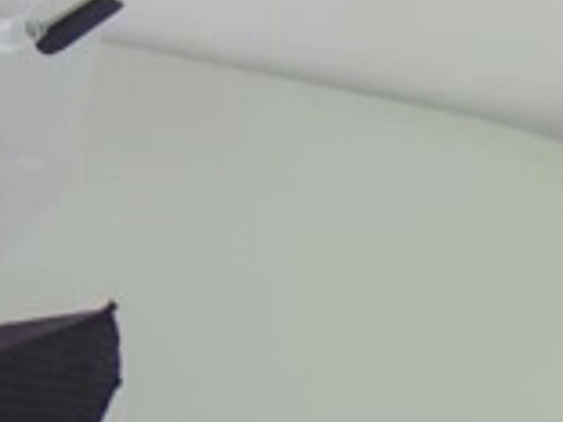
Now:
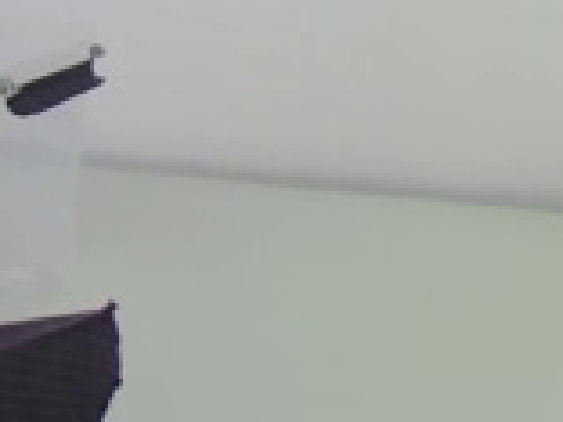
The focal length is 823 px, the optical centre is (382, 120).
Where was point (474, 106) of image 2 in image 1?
[469, 23]
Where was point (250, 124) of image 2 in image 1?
[255, 16]
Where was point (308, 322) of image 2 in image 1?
[289, 232]
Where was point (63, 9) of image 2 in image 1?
out of view
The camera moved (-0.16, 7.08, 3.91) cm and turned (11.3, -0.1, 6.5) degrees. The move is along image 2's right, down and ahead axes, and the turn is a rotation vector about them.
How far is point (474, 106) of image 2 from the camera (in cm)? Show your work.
Same point in image 1: (469, 23)
Lens distortion: small
Without the rotation = (469, 23) rotated by (-11.3, 0.1, -6.5) degrees = (468, 176)
Parallax in y = 176 - 106 = 70 px
Pixels from centre = 176 - 120 = 56 px
Depth = (focal length × move down - pixels from centre × move ahead) / parallax = (823 × 7.08 - 56 × 3.91) / 70 = (5826.84 - 218.96) / 70 = 5607.88 / 70 = 80.1 cm
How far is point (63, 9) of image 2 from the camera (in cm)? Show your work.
Same point in image 1: out of view, so can't triangulate
Depth by eye ≈ 78.6 cm
